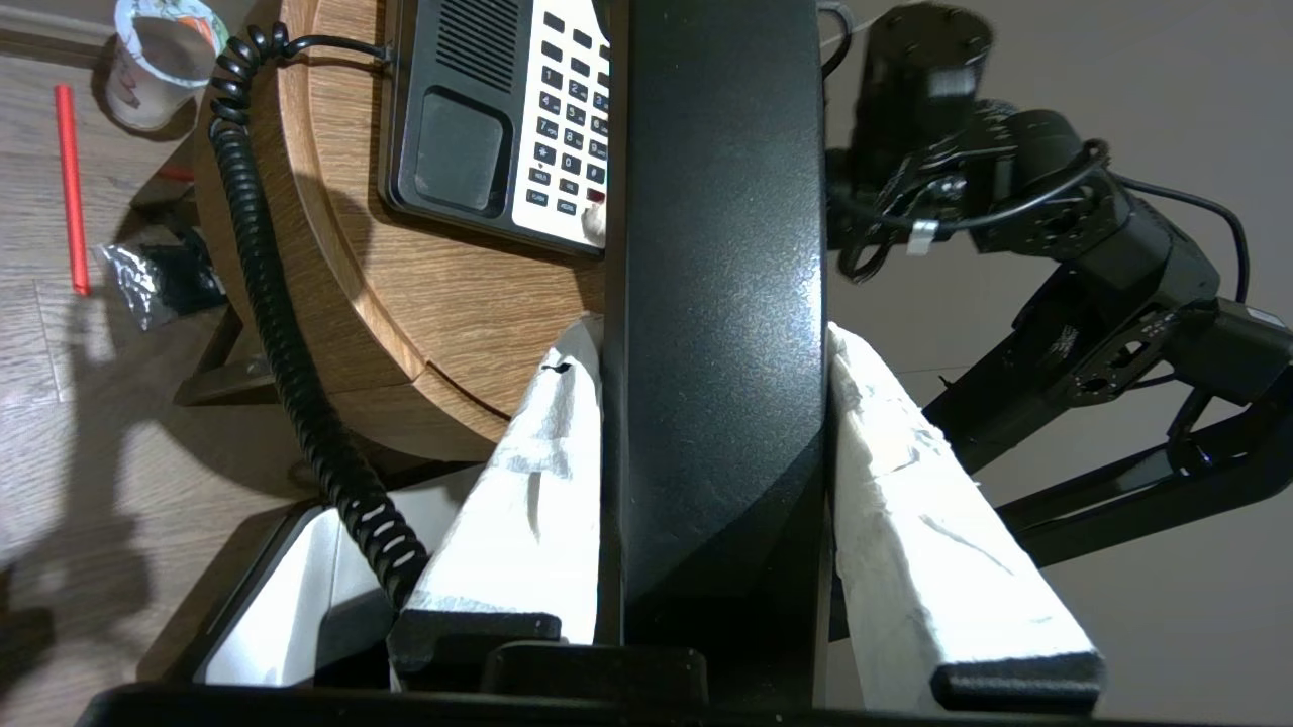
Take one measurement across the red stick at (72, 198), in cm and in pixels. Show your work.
Actual size ≈ 23.9 cm
Endpoints: (63, 83), (81, 295)
Size in the image = √((81 − 63)² + (295 − 83)²) = 213 px
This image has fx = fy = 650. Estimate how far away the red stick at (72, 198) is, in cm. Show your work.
Distance = focal length × actual size / size in the image = 650 × 23.9 / 213 = 72.9 cm
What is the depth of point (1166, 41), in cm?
75.3
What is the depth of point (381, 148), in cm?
34.1
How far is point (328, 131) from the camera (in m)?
0.333
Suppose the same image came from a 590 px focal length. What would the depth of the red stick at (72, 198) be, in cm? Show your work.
Distance = focal length × actual size / size in the image = 590 × 23.9 / 213 = 66.2 cm
